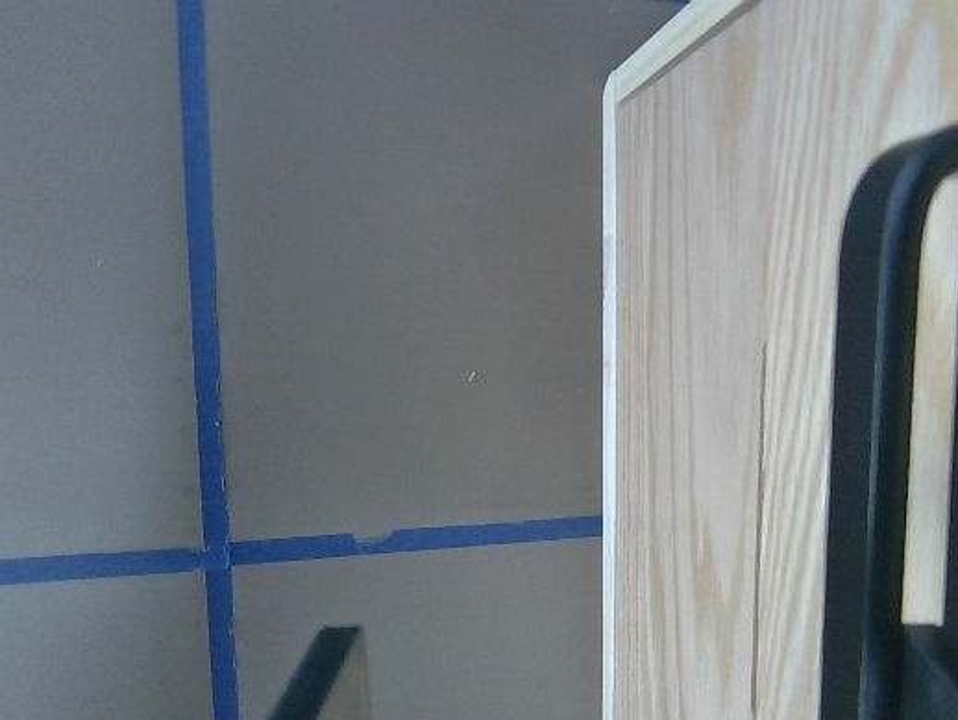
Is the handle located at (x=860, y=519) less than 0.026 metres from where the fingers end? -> no
